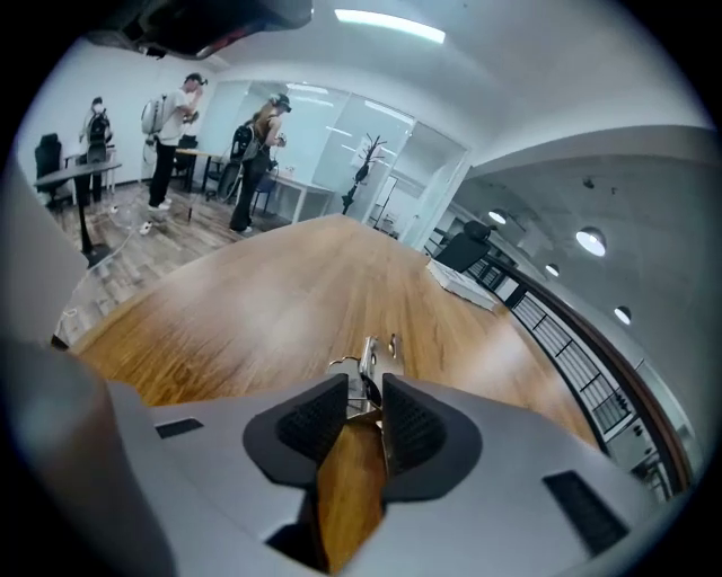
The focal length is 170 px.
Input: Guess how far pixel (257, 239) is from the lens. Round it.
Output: 11 in.
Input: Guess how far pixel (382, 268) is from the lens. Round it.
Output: 17 in.
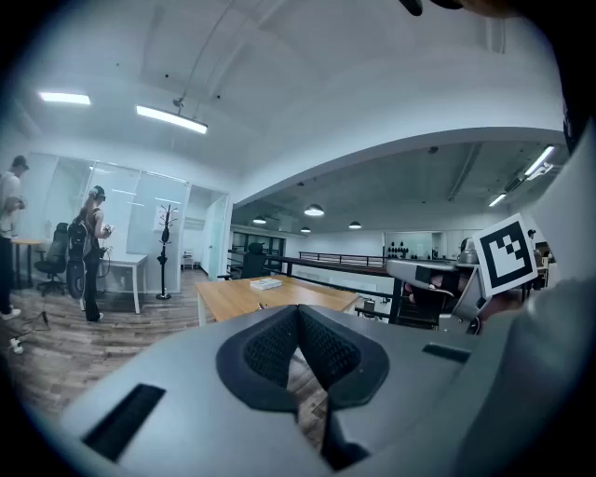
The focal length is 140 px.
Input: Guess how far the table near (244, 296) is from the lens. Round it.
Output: 38 in.
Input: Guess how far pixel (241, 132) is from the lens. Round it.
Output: 112 in.
